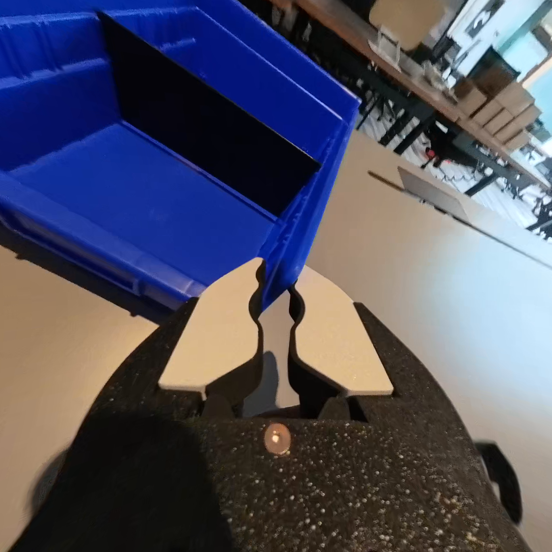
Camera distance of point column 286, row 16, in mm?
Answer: 1642
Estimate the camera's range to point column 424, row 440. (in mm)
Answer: 52
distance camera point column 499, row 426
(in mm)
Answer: 296
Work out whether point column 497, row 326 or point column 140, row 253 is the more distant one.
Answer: point column 497, row 326
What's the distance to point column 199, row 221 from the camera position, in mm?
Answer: 214
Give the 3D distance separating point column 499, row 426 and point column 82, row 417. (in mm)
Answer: 442
